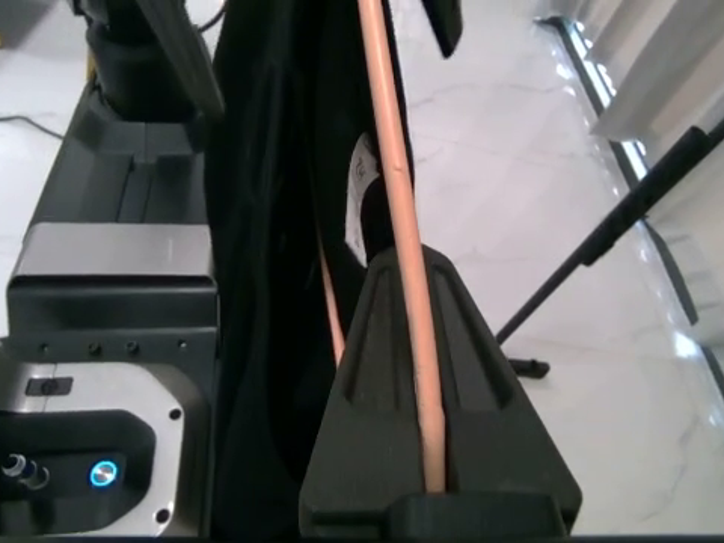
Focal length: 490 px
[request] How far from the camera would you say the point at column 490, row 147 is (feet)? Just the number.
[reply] 5.9
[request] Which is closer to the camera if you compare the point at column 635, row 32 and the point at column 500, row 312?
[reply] point at column 500, row 312
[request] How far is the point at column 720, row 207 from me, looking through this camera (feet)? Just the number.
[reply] 5.0
